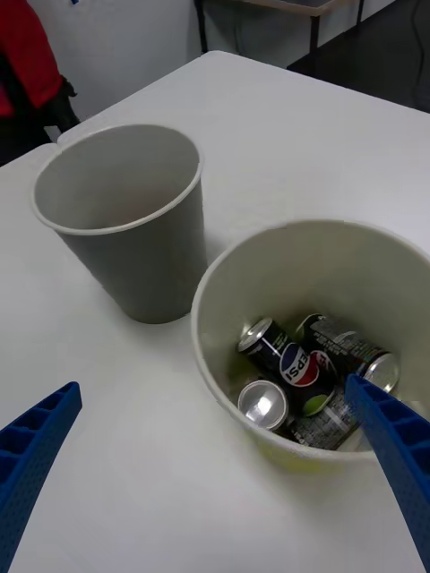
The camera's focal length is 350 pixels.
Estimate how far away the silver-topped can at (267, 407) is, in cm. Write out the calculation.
Actual size ≈ 5.0 cm
Edges: (247, 386), (283, 423)
Apparent size = √((283 - 247)² + (423 - 386)²) = 52 px
Distance = focal length · actual size / apparent size = 350 · 5.0 / 52 = 33.7 cm
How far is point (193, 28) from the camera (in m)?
1.976
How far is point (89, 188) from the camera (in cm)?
50.3
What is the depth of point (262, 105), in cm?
90.7
